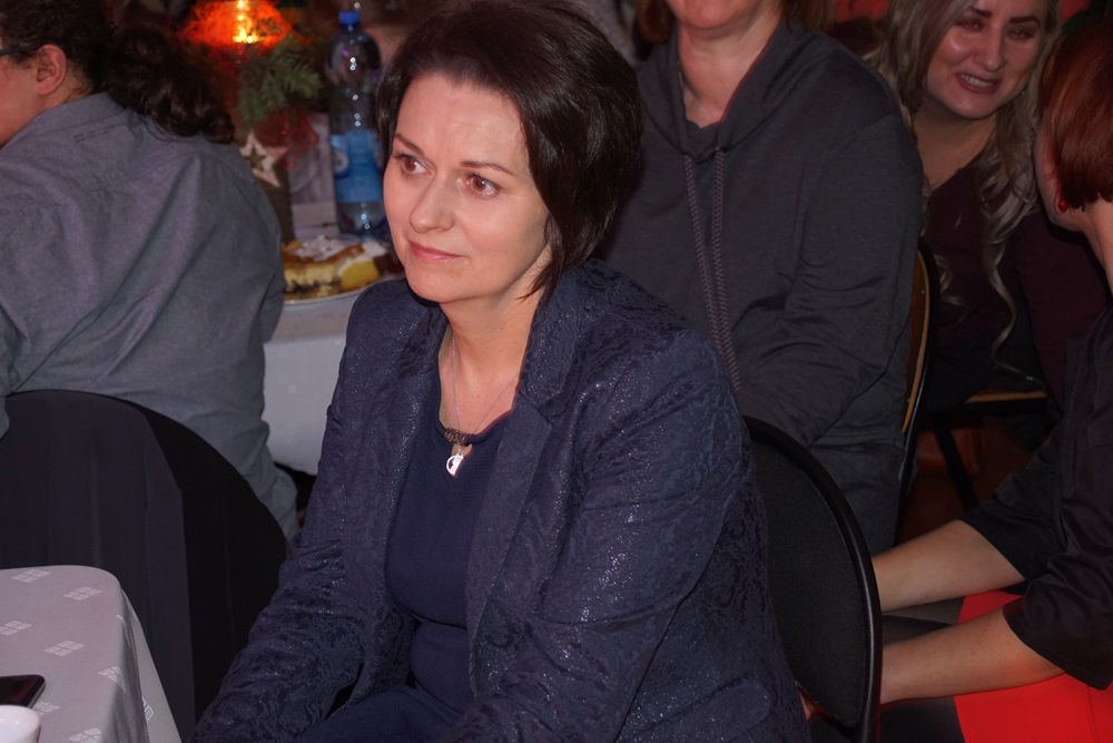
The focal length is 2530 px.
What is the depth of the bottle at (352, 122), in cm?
374.0
